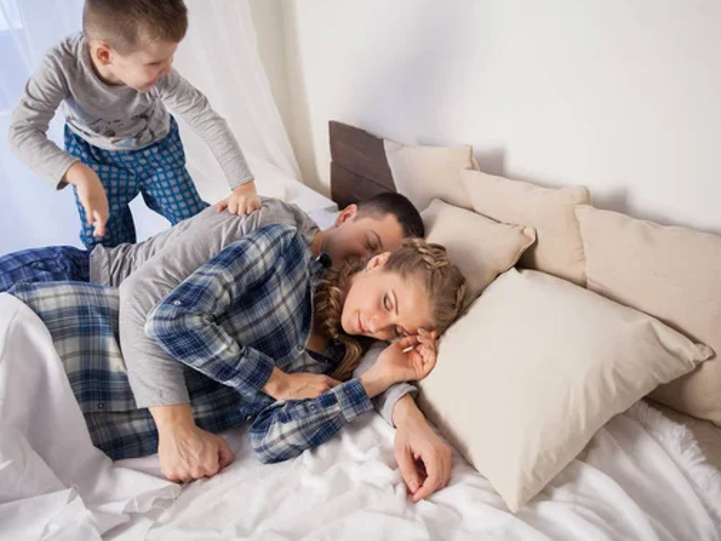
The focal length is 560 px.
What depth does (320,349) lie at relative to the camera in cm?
147

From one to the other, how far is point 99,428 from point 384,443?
62cm

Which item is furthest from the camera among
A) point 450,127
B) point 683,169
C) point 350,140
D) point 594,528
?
point 350,140

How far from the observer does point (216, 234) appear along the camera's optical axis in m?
1.38

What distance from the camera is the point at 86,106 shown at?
157 centimetres

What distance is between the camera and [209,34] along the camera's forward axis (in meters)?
2.27

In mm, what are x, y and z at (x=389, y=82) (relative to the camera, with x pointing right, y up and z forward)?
(103, 679, 2012)

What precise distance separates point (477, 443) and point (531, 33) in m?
1.00

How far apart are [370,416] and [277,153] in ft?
5.10

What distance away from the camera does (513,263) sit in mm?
1367

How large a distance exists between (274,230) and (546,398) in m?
0.70

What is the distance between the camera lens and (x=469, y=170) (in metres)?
1.55

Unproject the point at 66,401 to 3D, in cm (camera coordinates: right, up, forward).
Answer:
(-59, -26, 113)

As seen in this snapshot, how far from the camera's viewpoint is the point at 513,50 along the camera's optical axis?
1464 millimetres

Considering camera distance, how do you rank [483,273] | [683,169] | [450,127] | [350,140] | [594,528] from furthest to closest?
1. [350,140]
2. [450,127]
3. [483,273]
4. [683,169]
5. [594,528]

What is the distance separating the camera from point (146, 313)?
3.86 feet

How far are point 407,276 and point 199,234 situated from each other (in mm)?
521

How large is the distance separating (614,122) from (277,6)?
180cm

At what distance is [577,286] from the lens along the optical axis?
1236 millimetres

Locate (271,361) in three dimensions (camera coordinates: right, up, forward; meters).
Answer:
(-0.19, -0.20, 1.22)

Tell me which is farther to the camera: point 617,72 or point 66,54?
point 66,54

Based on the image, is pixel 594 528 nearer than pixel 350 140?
Yes
